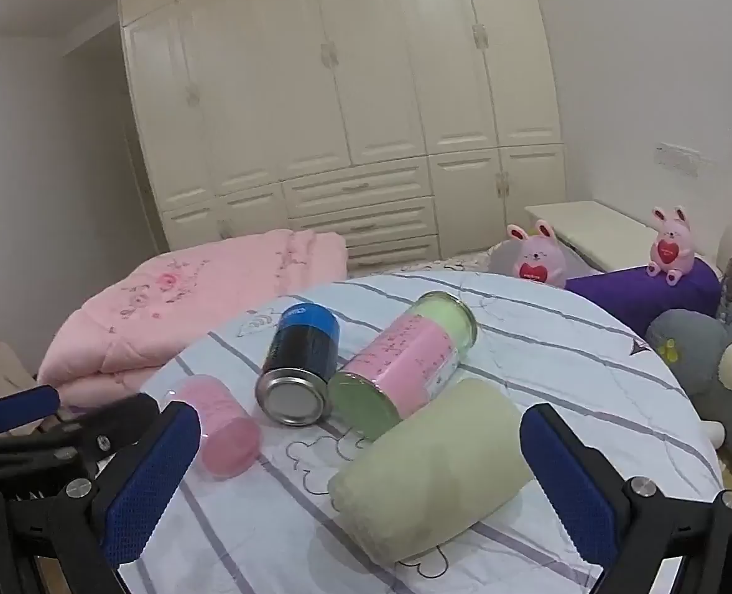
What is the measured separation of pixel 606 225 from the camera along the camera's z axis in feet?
4.213

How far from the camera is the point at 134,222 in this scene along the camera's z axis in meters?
3.063

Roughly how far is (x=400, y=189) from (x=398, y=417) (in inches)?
72.59

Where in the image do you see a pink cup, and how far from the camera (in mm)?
[222,427], 244 mm

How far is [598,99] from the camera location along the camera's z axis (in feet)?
4.318

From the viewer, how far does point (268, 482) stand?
0.249m

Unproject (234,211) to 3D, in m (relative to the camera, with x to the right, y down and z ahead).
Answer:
(-0.736, -0.481, 2.032)

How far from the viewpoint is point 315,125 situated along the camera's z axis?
182.8cm

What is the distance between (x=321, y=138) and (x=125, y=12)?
61.74 inches

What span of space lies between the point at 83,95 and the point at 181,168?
166.7cm

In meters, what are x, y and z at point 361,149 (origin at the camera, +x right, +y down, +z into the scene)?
(-0.020, -0.762, 1.879)

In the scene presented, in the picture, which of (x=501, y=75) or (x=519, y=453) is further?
(x=501, y=75)

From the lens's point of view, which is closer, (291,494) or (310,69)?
(291,494)

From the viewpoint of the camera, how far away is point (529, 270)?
65.8cm

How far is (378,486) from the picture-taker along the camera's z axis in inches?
6.69

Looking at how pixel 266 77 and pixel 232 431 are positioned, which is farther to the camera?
pixel 266 77

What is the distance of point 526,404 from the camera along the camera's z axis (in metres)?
0.273

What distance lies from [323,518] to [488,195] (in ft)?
6.552

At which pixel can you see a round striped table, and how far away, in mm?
(303, 575), 177 mm

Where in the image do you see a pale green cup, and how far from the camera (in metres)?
(431,469), 0.171 metres
